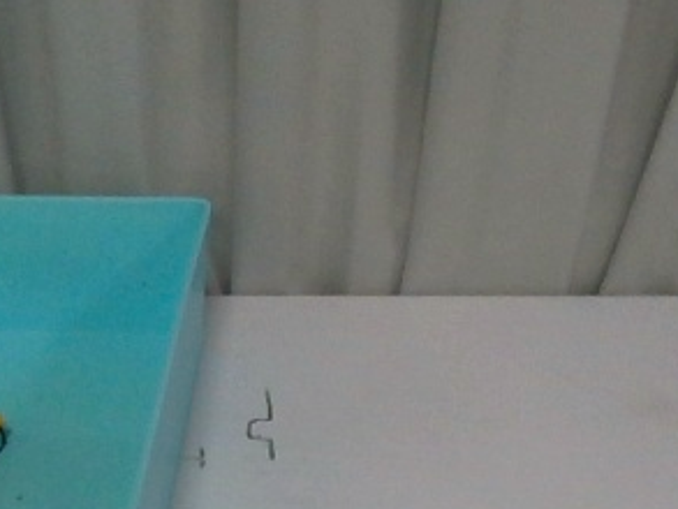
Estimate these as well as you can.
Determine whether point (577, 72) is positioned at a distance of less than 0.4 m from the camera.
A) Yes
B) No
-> B
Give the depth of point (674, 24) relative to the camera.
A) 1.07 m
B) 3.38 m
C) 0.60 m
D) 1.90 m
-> C
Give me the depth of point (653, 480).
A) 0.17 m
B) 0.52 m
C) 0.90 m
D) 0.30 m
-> B
